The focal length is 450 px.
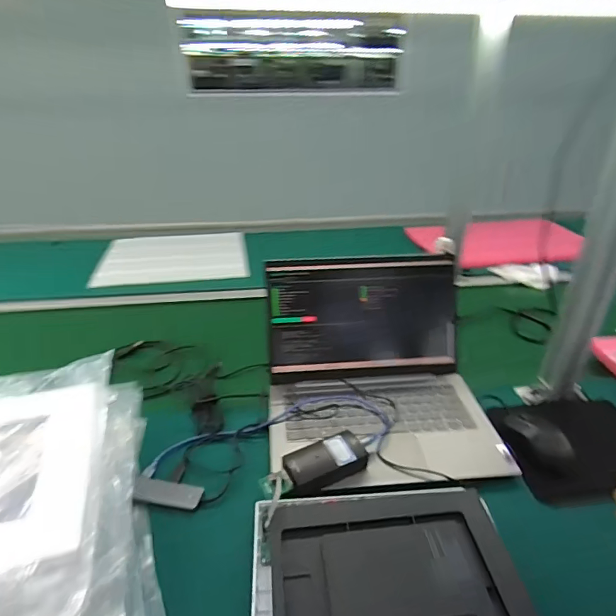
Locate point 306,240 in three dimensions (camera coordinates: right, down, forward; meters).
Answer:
(-0.005, -0.228, 1.518)

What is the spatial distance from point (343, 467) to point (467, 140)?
0.82 m

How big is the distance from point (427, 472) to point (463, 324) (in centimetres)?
64.3

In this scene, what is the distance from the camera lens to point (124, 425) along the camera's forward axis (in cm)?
57.5

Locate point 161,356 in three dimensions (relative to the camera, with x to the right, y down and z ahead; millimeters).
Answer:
(-278, 91, 850)

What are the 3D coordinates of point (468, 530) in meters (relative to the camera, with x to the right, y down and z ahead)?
(0.180, 0.249, 0.502)

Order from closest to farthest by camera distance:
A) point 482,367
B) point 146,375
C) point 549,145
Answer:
1. point 146,375
2. point 549,145
3. point 482,367

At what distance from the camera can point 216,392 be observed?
71.9 cm

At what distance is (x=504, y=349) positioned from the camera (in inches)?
42.28

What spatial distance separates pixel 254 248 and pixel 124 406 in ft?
3.12

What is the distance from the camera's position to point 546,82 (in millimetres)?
845

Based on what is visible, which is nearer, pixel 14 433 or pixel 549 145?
pixel 14 433

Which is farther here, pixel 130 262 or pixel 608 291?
pixel 130 262

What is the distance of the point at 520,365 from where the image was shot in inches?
41.17

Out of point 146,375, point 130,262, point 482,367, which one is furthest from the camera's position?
point 130,262

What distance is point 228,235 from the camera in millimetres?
1426

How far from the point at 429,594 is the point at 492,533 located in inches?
4.33

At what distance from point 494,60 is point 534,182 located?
25.9 cm

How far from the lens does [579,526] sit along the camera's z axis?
0.54m

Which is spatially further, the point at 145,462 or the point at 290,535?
the point at 145,462

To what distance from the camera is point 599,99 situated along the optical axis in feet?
2.52

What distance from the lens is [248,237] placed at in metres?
1.48

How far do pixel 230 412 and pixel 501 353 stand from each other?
2.329ft
